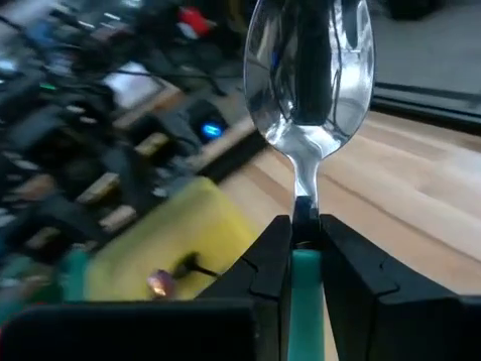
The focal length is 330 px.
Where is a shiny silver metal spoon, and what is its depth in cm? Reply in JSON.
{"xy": [309, 64], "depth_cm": 9.7}
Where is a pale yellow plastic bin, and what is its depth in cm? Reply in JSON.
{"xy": [197, 224], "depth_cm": 48.7}
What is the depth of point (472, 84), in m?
1.99
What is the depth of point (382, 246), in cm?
31.5
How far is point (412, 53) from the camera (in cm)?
265.1
